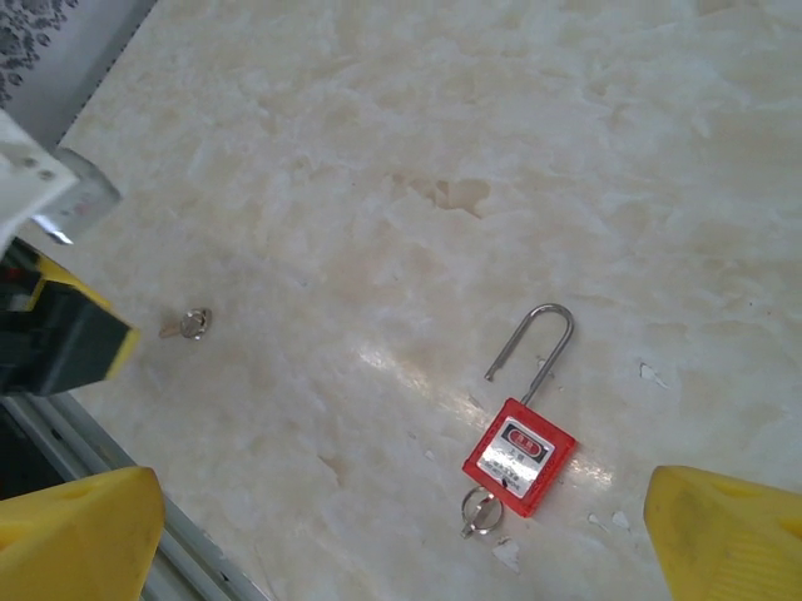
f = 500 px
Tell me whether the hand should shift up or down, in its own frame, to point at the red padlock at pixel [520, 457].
Down.
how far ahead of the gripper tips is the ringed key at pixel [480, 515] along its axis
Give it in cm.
11.4 centimeters.
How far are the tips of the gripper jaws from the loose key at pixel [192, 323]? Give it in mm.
335 millimeters.
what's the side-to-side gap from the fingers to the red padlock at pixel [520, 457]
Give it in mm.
58 millimeters to the right.
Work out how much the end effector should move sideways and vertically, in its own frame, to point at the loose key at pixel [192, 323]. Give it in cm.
16.3 centimeters to the left, 10.8 centimeters down.
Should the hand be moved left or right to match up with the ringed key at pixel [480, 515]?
Right.
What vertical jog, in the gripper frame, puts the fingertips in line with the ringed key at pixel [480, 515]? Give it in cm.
13.7 centimeters down.
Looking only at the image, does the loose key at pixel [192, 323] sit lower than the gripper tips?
No.
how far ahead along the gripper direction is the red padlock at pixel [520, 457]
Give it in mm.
115 millimeters.
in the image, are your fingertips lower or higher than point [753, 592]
Higher.
